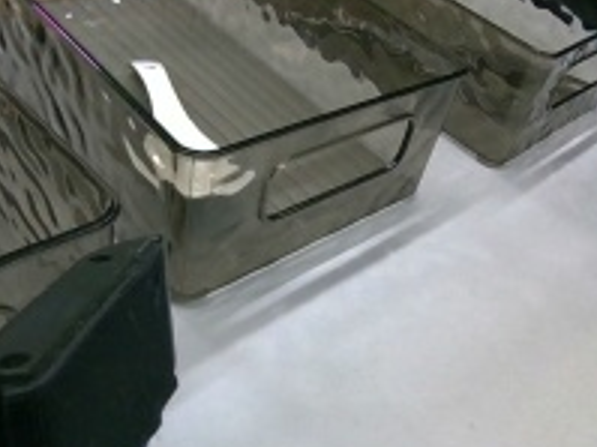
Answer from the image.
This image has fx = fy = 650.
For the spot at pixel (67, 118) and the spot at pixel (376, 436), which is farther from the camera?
The spot at pixel (67, 118)

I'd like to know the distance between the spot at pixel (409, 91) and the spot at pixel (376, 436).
Approx. 137 mm

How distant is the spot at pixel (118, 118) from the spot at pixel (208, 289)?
Approx. 74 mm

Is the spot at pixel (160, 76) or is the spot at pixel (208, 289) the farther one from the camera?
The spot at pixel (160, 76)

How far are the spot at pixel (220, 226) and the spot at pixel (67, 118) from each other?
Approx. 84 mm

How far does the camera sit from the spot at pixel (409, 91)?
Approx. 266 mm

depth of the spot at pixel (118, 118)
Approx. 236 mm

